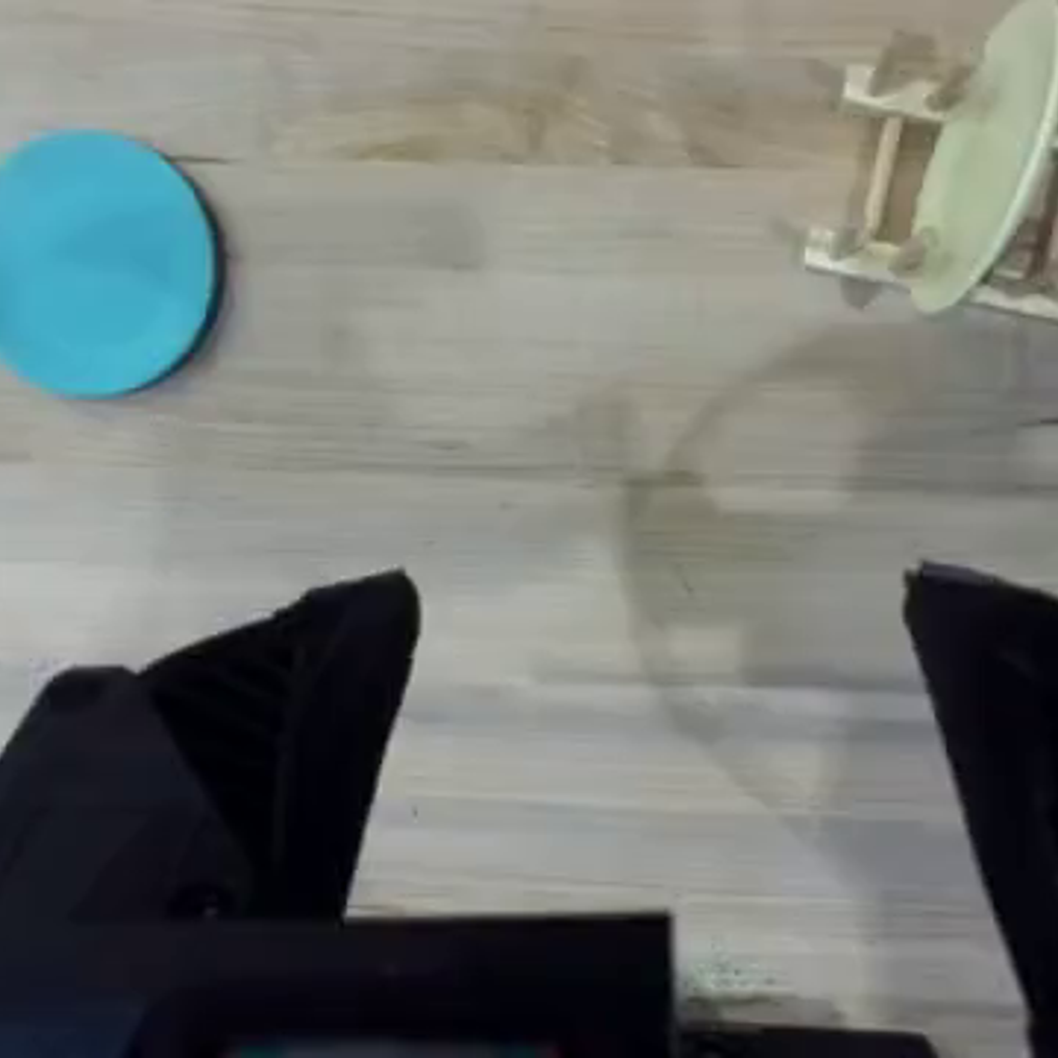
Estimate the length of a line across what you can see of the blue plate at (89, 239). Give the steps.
True size: about 11.4 cm
Edges: (89, 133), (89, 395)
Apparent size = 395 - 133 = 262 px
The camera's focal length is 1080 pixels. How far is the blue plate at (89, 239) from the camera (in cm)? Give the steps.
Depth = focal length * true size / apparent size = 1080 * 11.4 / 262 = 47.0 cm
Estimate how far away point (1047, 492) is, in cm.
46.3
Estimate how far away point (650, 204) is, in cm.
46.3
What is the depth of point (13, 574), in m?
0.490
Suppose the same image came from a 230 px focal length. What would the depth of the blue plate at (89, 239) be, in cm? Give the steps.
Depth = focal length * true size / apparent size = 230 * 11.4 / 262 = 10.0 cm
